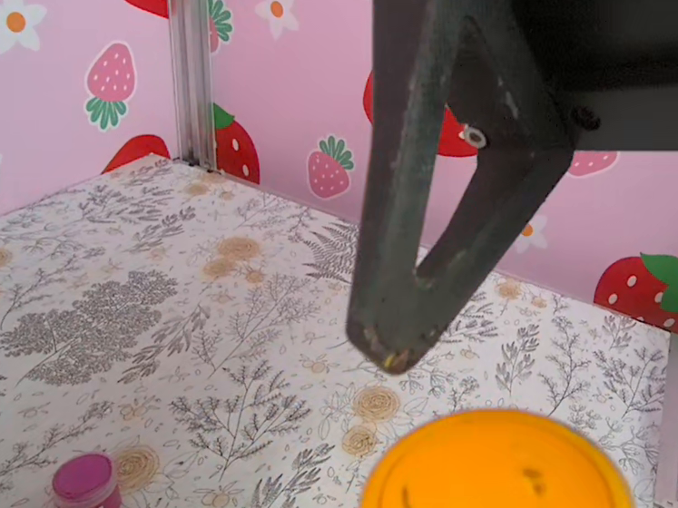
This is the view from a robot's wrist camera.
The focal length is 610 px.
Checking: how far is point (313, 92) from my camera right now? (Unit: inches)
31
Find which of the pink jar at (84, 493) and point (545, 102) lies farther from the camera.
pink jar at (84, 493)
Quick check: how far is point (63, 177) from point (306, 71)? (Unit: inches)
11
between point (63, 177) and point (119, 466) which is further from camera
point (63, 177)
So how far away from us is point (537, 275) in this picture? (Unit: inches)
29
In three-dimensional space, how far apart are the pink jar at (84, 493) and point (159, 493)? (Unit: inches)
2
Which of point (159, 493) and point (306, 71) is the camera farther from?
point (306, 71)
